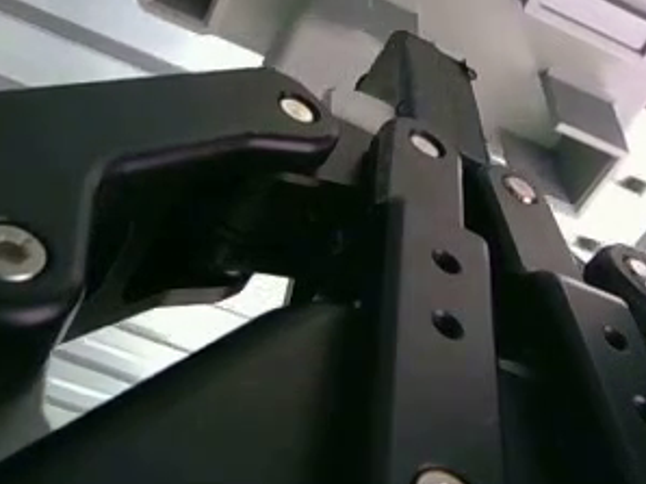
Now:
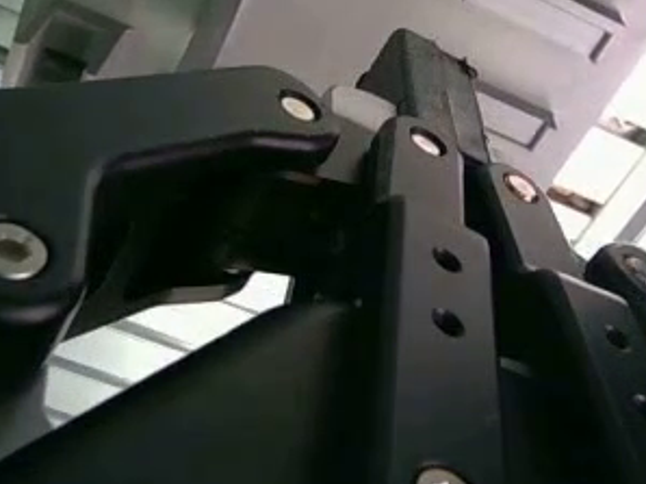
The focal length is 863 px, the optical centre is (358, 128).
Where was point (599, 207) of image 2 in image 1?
out of view
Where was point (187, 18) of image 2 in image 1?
out of view
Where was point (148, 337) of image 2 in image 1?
hidden
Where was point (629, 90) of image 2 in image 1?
out of view
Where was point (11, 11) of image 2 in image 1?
out of view
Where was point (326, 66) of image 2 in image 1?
out of view
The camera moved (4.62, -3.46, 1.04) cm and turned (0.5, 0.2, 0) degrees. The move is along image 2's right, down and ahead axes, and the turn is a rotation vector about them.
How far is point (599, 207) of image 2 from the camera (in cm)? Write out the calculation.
In image 1: out of view, so can't triangulate
Depth by eye ~ 37.0 cm
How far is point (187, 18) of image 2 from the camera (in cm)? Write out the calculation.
In image 1: out of view, so can't triangulate
Depth by eye ~ 32.1 cm
